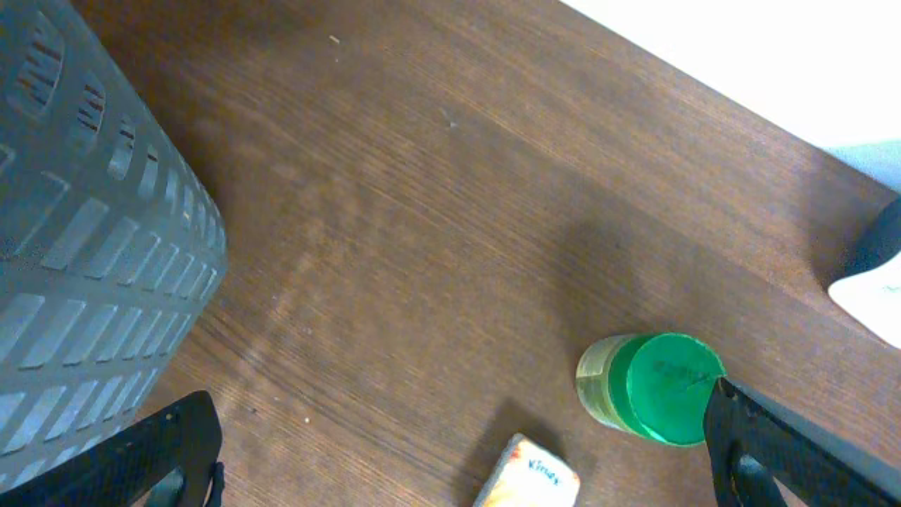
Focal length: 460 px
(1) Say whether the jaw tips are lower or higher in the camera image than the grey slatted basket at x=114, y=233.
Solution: The jaw tips are lower in the camera image.
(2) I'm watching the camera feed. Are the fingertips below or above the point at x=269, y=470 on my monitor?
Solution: The fingertips appear above the point at x=269, y=470 in the shot.
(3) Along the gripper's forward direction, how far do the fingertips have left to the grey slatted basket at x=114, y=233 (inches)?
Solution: 3.6 inches more.
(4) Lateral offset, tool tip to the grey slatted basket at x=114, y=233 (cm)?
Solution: Estimate: 13.2 centimetres left.
